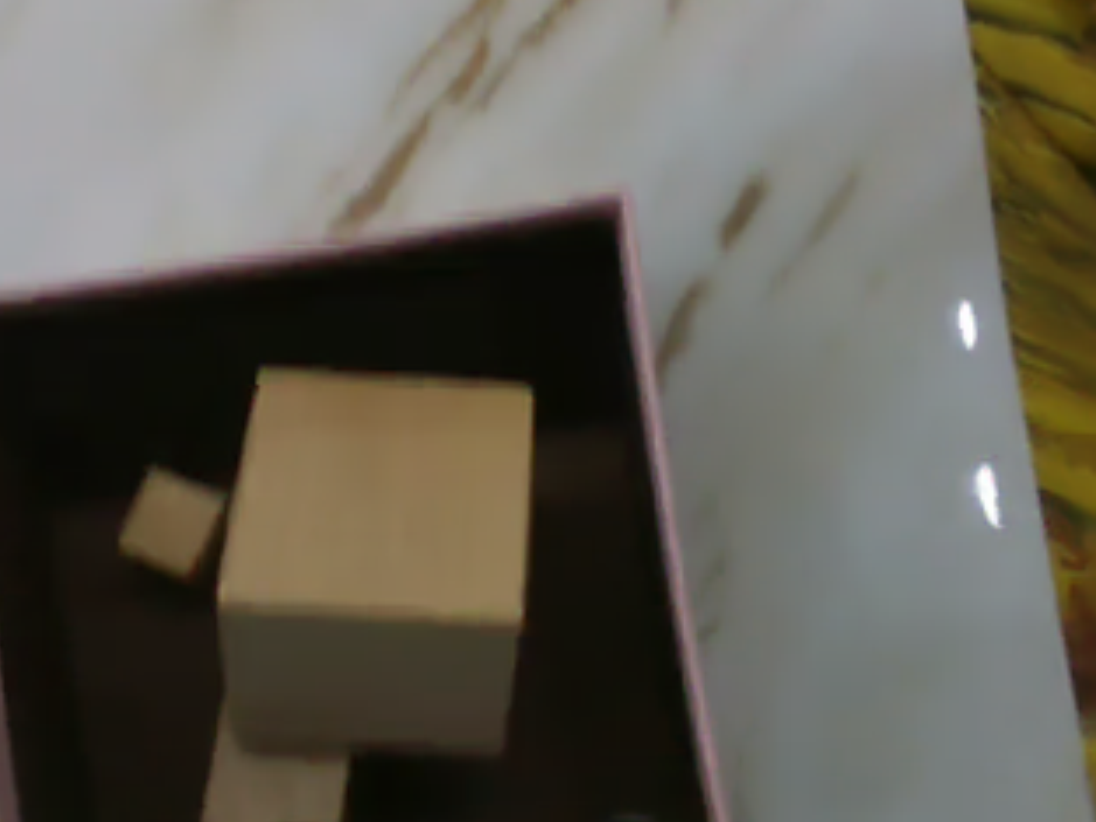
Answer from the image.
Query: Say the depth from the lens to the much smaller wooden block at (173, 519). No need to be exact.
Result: 36 cm
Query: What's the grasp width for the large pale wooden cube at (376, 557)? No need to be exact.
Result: 6 cm
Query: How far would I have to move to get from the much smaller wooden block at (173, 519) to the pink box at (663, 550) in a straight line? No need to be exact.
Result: 11 cm
